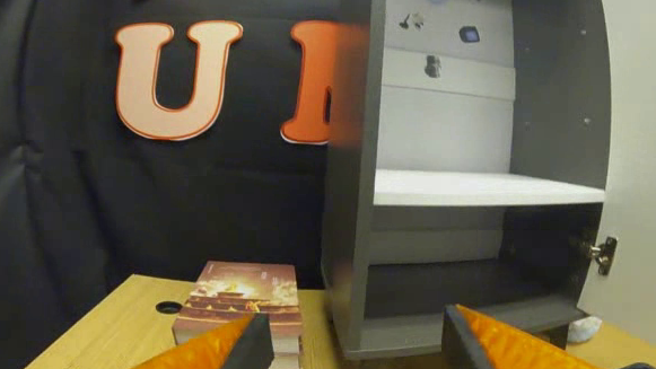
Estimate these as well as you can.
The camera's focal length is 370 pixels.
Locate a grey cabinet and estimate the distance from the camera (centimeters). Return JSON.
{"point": [351, 193], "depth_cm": 37.5}
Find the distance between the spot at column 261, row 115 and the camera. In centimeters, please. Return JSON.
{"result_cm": 77.4}
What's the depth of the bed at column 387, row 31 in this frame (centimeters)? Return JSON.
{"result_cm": null}
